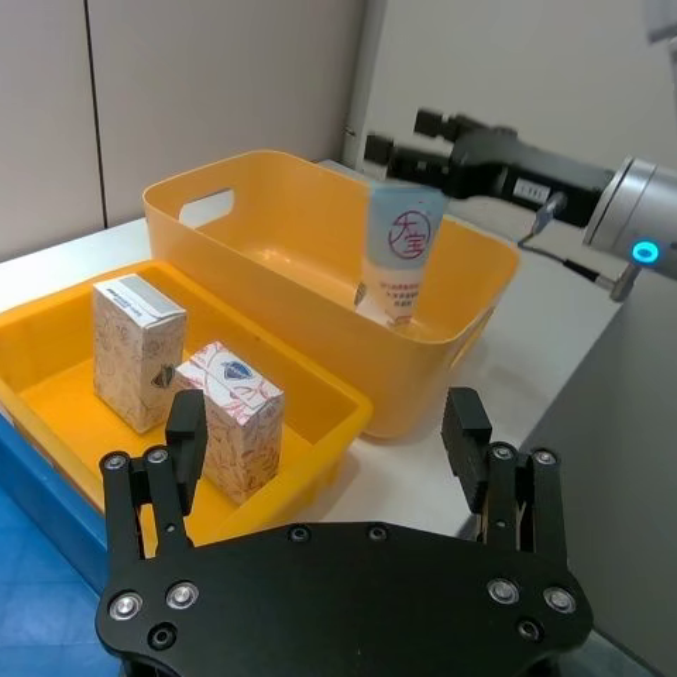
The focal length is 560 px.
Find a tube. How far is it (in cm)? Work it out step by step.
Pixel: (404, 253)
Edge pixels: (367, 245), (428, 260)
Size in pixels = √((428 - 367)² + (260 - 245)²) = 63 px
Actual size ≈ 5.0 cm
Depth = focal length × actual size / size in pixels = 560 × 5.0 / 63 = 44.4 cm
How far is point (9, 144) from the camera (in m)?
0.476
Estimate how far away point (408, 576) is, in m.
0.111
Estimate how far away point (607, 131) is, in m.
0.593
